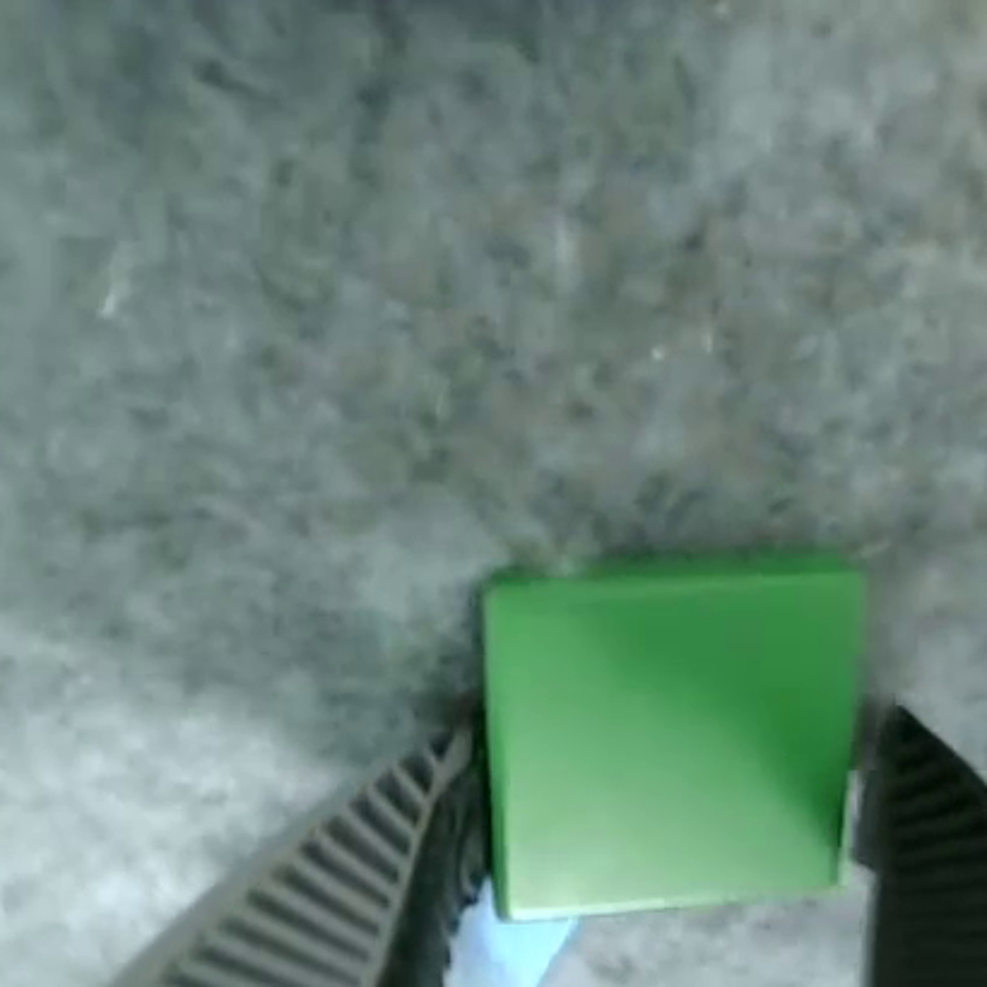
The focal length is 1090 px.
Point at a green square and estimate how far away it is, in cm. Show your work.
Pixel: (668, 699)
Edges: (490, 745), (854, 727)
Apparent size = sqrt((854 - 490)^2 + (745 - 727)^2) = 364 px
Physical size: about 3.8 cm
Depth = focal length * physical size / apparent size = 1090 * 3.8 / 364 = 11.4 cm
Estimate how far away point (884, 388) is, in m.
0.10
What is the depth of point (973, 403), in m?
0.10
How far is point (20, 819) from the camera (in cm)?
11.9
